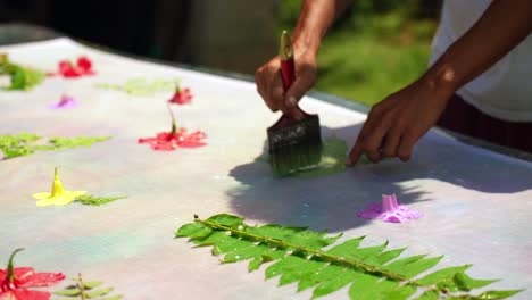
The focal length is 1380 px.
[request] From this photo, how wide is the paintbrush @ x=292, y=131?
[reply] Roughly 7.0 cm.
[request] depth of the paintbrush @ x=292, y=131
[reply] Somewhere near 191.8 cm.
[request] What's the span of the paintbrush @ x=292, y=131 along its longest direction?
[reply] About 19.5 cm.
